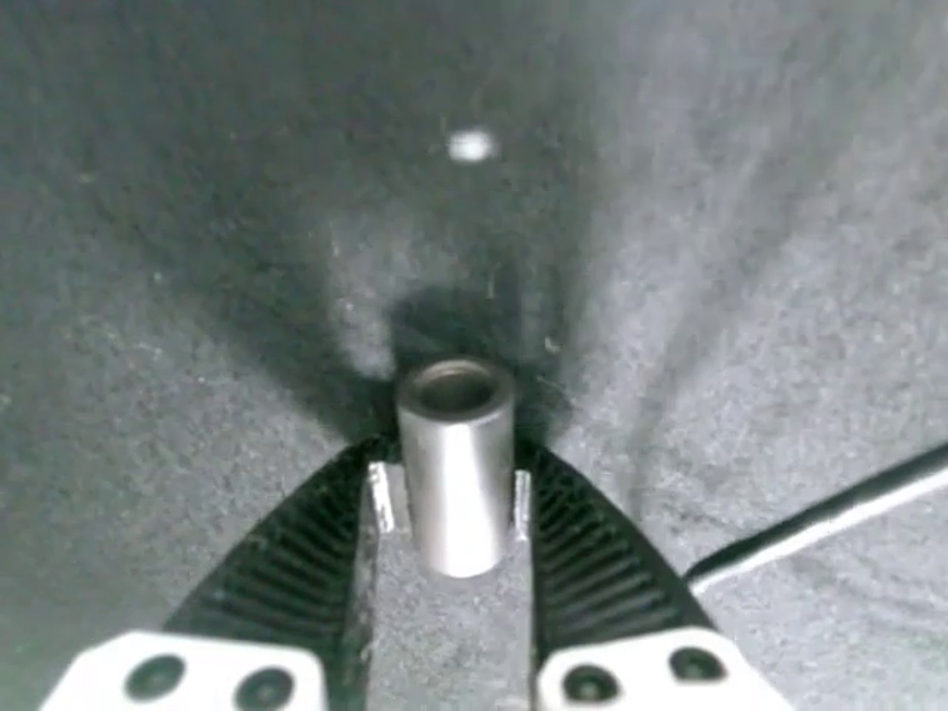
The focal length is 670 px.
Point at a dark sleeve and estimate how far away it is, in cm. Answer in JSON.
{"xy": [452, 459], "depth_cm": 11.1}
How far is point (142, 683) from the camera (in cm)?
7.2
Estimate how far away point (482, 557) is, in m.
0.12
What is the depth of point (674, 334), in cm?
11.9
